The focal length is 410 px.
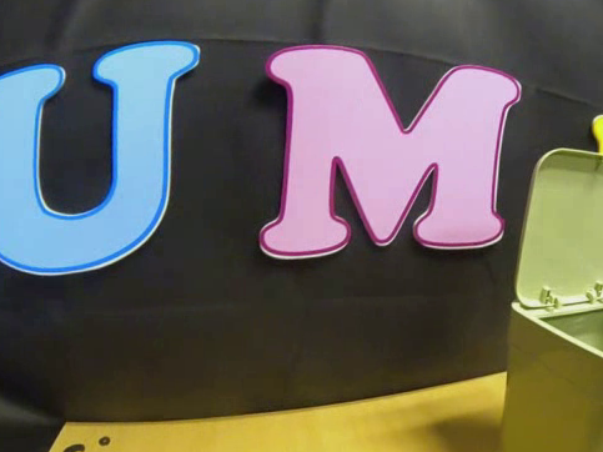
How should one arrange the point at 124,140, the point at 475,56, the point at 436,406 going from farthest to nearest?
the point at 436,406 > the point at 475,56 > the point at 124,140

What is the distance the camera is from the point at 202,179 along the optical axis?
18.61 inches

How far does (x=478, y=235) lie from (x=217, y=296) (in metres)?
0.381

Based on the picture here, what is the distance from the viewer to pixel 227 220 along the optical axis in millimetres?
490

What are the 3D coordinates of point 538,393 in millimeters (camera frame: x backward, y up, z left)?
(-308, -184, -229)

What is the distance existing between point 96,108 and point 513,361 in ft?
1.935

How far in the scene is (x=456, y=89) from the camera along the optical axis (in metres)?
0.498

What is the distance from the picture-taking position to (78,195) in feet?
1.431

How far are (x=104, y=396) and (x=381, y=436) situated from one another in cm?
45.0

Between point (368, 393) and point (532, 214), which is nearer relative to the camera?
point (532, 214)

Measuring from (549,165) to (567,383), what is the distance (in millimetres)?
249

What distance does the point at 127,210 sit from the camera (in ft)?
1.487

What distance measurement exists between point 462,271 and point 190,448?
1.731 ft

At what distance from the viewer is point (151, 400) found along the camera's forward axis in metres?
0.547

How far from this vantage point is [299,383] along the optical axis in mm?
571

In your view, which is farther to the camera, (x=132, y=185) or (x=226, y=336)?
(x=226, y=336)

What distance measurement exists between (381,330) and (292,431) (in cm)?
23.2

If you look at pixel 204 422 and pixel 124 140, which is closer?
pixel 124 140

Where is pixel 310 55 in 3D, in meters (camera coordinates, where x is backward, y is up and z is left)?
(-0.463, 0.243, 0.002)

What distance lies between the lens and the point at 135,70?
0.422 meters

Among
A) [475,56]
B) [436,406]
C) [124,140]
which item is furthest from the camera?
[436,406]

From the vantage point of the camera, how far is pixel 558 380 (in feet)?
0.905

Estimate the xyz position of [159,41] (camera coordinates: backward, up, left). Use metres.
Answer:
(-0.424, 0.260, 0.188)
